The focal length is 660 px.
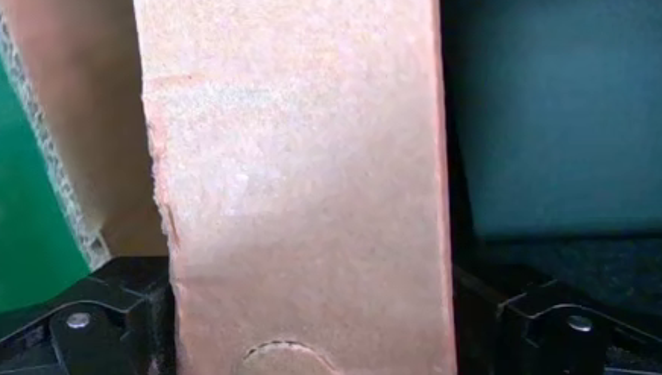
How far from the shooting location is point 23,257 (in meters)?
1.310

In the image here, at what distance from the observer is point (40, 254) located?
1296mm

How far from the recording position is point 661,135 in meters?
0.374

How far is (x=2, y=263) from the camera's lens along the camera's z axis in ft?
4.389

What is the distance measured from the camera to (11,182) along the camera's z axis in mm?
1233
